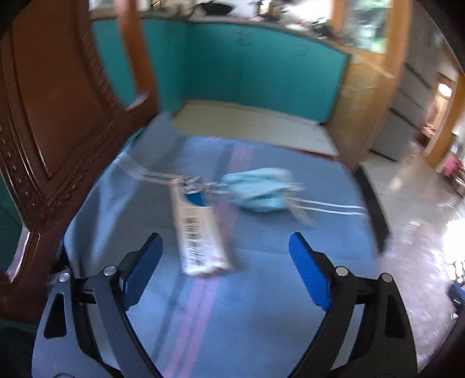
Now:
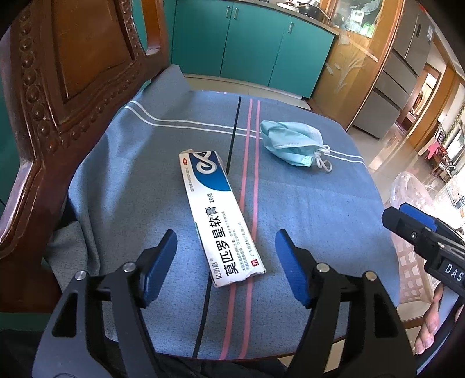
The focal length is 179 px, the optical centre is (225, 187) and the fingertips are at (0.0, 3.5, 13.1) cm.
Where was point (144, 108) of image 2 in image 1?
[133, 159]
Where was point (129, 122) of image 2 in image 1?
[118, 176]
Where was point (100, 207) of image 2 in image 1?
[89, 257]
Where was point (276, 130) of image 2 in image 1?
[244, 181]
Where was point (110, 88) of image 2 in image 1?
[90, 154]
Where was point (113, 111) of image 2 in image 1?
[95, 175]
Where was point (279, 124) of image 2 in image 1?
[248, 175]
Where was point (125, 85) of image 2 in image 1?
[105, 147]
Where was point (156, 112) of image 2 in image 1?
[143, 164]
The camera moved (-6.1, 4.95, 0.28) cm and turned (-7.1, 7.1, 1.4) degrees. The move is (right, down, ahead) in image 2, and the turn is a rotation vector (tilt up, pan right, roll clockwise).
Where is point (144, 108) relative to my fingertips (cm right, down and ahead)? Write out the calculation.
Same point in image 1: (133, 159)
Lens distortion: large, but it has little effect on this depth
With the camera's turn undone = (133, 159) rotated by (7.1, -7.1, -1.4) degrees = (99, 135)
Disparity in x = 99 − 144 = -45 px
Pixels from centre = 99 − 225 = -126 px
Depth = (focal length × move right − pixels from centre × move ahead) / disparity = (179 × (-6.1) − (-126) × 0.28) / (-45) = (-1091.9 − (-35.28)) / (-45) = -1056.62 / (-45) = 23.5 cm
Right of the camera ≈ -12.5 cm
Down from the camera ≈ -12.2 cm
From the fingertips = (right, down, depth) − fingertips = (-12.5, -12.2, 23.5) − (0.0, 3.5, 13.1) = (-12.5, -15.7, 10.4) cm
Would the fingertips close on that exact spot? no
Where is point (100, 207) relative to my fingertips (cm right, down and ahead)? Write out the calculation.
Same point in image 1: (89, 257)
Lens distortion: too large to triangulate
Estimated depth ≈ 14.6 cm
Right of the camera ≈ -12.5 cm
Down from the camera ≈ 2.0 cm
From the fingertips = (right, down, depth) − fingertips = (-12.5, 2.0, 14.6) − (0.0, 3.5, 13.1) = (-12.5, -1.5, 1.5) cm
Would the fingertips close on that exact spot? no
